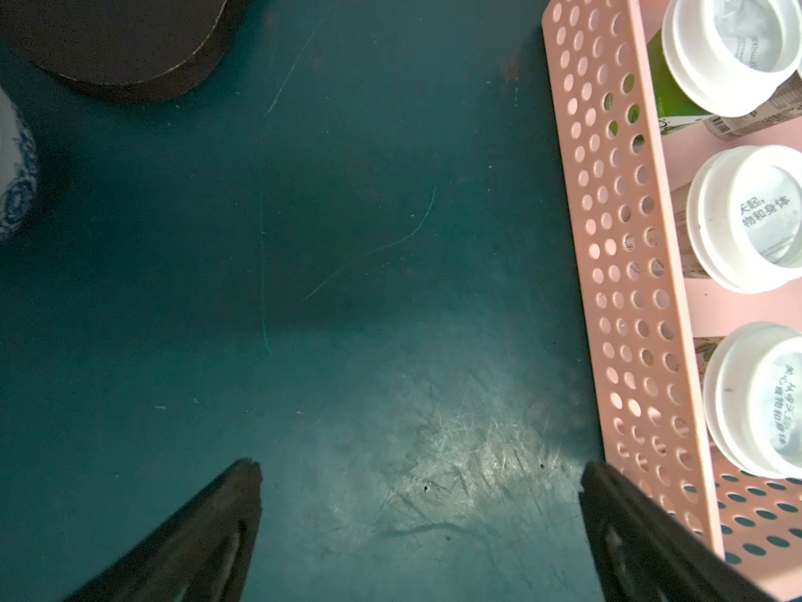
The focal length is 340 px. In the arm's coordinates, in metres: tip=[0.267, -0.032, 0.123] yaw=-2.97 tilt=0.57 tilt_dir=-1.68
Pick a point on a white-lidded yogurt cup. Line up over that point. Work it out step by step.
White-lidded yogurt cup: pixel (783, 410)
Where the gripper would land: (390, 395)
Error right in the picture ≈ 0.187 m
Error up in the picture ≈ 0.001 m
Picture right, in the arm's axes = (cos(yaw), sin(yaw)) = (cos(-2.97), sin(-2.97)) = (-0.985, -0.171)
Picture up, in the arm's axes = (-sin(yaw), cos(yaw)) = (0.171, -0.985)
Move = error right × picture right + error up × picture up = 0.187 × (-0.985, -0.171) + 0.001 × (0.171, -0.985) = (-0.184, -0.033) m
Goal = tip + move = (0.267, -0.032) + (-0.184, -0.033) = (0.083, -0.065) m
Length of the move = √((-0.184)² + (-0.033)²) = 0.187 m
Already lined up (within 0.02 m)? 0.187 ≥ 0.02, so no
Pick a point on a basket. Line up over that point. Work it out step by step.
Basket: pixel (793, 548)
Where the gripper would land: (390, 395)
Error right in the picture ≈ 0.191 m
Error up in the picture ≈ -0.061 m
Picture right, in the arm's axes = (cos(yaw), sin(yaw)) = (cos(-2.97), sin(-2.97)) = (-0.985, -0.171)
Picture up, in the arm's axes = (-sin(yaw), cos(yaw)) = (0.171, -0.985)
Move = error right × picture right + error up × picture up = 0.191 × (-0.985, -0.171) + (-0.061) × (0.171, -0.985) = (-0.199, 0.027) m
Goal = tip + move = (0.267, -0.032) + (-0.199, 0.027) = (0.068, -0.005) m
Length of the move = √((-0.199)² + 0.027²) = 0.201 m
Already lined up (within 0.02 m)? 0.201 ≥ 0.02, so no
